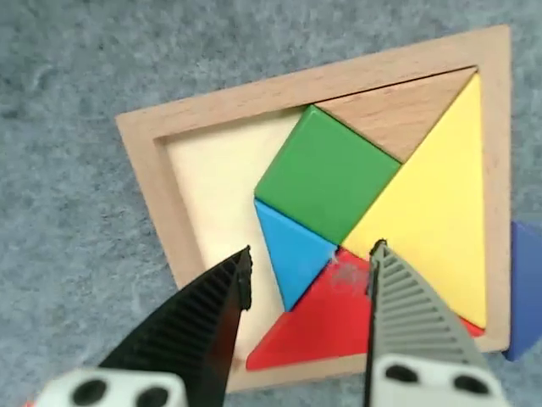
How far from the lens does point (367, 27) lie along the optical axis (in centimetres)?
11.7

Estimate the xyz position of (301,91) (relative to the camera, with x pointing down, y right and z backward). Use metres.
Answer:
(-0.034, 0.009, -0.116)

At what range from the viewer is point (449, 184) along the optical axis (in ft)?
0.411

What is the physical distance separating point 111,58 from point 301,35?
2.38 inches

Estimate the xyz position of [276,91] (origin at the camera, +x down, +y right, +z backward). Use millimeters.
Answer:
(-34, 2, -117)

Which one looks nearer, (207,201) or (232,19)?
(232,19)

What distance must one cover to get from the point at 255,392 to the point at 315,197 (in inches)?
3.94

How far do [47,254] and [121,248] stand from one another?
0.029 meters

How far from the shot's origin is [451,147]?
121 millimetres

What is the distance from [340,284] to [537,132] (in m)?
0.083

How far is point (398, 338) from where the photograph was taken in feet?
0.277

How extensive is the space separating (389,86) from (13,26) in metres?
0.119

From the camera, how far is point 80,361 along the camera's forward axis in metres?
0.168

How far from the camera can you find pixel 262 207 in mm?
129

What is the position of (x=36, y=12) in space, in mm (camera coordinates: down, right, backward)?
(-59, -73, -118)

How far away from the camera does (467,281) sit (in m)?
0.138

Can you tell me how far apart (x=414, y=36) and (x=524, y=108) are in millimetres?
44

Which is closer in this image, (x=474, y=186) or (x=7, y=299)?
(x=474, y=186)

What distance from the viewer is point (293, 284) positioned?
140 mm

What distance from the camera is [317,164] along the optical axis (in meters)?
0.123

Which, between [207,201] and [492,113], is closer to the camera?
[492,113]
